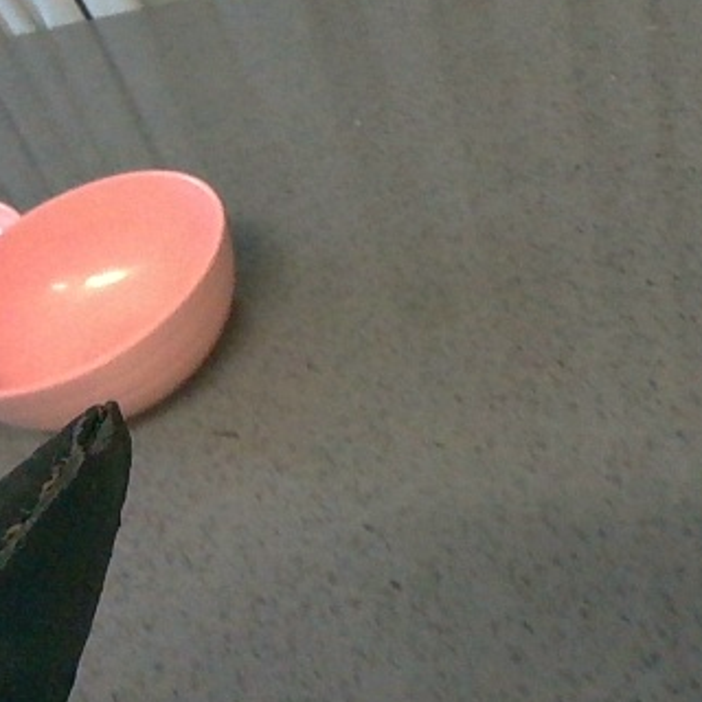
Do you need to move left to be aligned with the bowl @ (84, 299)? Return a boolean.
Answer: True
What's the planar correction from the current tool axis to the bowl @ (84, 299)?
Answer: Move 153 mm left and 171 mm down.
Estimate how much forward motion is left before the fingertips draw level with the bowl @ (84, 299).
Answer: 268 mm or so.
